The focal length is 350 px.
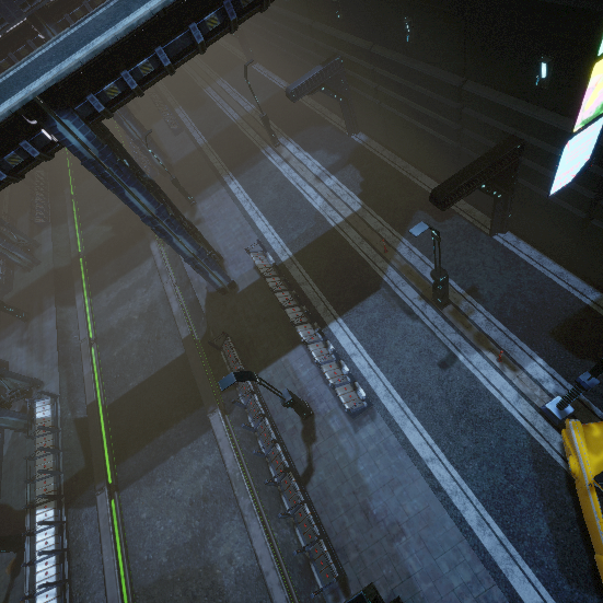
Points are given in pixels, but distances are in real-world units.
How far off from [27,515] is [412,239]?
22.6m

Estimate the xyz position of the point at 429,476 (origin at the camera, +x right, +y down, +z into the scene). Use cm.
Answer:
(453, 619, 1255)

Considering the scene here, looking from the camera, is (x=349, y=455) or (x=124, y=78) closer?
(x=124, y=78)

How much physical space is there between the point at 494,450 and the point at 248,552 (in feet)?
33.8

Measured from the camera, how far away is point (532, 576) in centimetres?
1049

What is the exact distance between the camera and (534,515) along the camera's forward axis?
36.4 feet

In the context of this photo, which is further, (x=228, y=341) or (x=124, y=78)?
(x=228, y=341)

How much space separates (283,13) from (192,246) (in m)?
17.4

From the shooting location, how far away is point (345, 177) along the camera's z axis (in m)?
21.5

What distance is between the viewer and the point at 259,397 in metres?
15.9

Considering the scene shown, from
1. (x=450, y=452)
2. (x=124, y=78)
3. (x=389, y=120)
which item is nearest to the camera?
(x=124, y=78)

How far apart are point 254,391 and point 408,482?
7070 millimetres

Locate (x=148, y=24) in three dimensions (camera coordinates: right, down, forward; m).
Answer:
(-4.71, -8.52, 10.57)

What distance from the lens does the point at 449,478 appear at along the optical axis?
40.4 feet

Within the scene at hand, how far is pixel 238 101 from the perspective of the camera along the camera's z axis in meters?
31.3

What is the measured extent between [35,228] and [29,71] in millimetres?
26470

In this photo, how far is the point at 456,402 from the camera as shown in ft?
43.9

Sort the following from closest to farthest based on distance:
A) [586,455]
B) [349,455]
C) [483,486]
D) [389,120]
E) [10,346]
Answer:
1. [586,455]
2. [483,486]
3. [349,455]
4. [389,120]
5. [10,346]

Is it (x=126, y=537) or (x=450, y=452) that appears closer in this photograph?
(x=450, y=452)

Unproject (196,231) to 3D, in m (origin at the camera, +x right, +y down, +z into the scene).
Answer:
(-5.84, -3.90, 19.35)

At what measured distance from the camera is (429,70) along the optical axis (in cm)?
1416

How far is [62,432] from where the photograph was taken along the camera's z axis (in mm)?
19464

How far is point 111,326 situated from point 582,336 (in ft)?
84.7
